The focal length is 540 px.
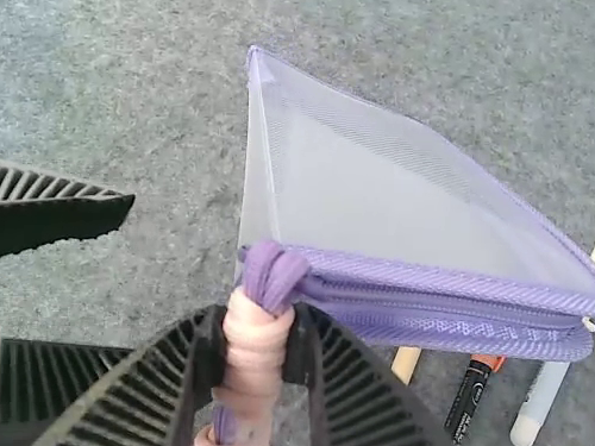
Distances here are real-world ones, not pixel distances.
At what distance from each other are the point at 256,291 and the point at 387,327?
46mm

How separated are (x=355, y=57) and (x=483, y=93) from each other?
0.089 meters

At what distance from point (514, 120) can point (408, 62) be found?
0.080 metres

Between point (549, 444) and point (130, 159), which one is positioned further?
point (130, 159)

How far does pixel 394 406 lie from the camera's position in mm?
95

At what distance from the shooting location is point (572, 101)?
36.0cm

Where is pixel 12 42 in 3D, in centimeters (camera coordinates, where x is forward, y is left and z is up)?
(37.2, 19.7, 12.5)

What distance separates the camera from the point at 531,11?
1.288ft

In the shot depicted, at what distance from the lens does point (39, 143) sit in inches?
13.35

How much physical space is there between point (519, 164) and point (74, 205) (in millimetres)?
279

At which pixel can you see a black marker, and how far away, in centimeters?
(469,394), 27.5 centimeters

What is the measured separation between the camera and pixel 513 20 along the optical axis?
1.275 feet

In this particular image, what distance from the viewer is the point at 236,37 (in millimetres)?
377

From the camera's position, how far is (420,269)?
148 mm

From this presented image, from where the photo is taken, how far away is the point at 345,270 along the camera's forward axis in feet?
0.456

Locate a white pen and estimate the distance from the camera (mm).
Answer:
(540,403), 276 mm

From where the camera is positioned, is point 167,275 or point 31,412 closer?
point 31,412

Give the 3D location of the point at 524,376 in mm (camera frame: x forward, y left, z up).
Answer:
(286, -120, -82)

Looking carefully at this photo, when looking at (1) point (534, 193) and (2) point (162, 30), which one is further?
(2) point (162, 30)
